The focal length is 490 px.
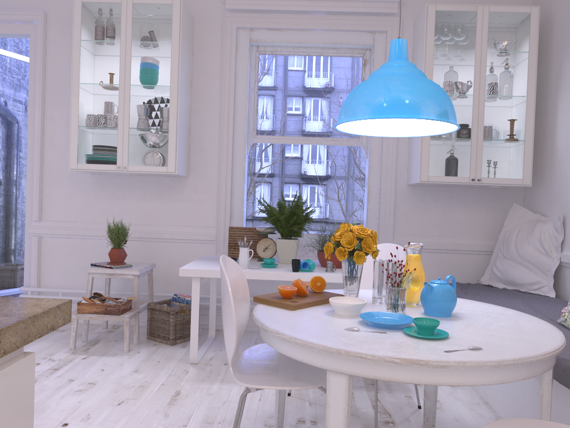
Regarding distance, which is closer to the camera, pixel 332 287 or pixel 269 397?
pixel 269 397

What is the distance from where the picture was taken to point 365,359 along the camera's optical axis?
140 cm

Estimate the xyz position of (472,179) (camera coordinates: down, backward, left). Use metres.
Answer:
(-0.25, -3.61, -1.37)

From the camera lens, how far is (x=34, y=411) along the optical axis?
238 centimetres

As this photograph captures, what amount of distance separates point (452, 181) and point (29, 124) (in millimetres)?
3469

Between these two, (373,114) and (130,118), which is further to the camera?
(130,118)

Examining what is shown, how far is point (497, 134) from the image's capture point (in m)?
3.61

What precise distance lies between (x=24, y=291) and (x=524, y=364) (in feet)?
13.2

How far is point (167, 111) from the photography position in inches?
145

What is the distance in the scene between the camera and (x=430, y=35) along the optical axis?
361 cm

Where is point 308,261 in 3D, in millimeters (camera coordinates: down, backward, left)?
(302, -3171, -152)

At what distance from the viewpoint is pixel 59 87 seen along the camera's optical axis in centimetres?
410

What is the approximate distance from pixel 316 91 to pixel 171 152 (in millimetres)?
1350

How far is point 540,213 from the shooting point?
3.71 metres

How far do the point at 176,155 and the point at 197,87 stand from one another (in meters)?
0.71

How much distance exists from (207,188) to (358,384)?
200 centimetres

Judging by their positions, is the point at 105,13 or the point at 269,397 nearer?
the point at 269,397

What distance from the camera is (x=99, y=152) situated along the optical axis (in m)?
3.70

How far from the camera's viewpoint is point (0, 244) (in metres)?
4.89

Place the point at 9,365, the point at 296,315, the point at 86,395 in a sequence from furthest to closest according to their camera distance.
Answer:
the point at 86,395 → the point at 296,315 → the point at 9,365

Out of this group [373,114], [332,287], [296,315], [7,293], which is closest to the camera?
[296,315]

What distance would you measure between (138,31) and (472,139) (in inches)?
102

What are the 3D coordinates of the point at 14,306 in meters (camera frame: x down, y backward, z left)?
(0.17, -0.89, 0.49)
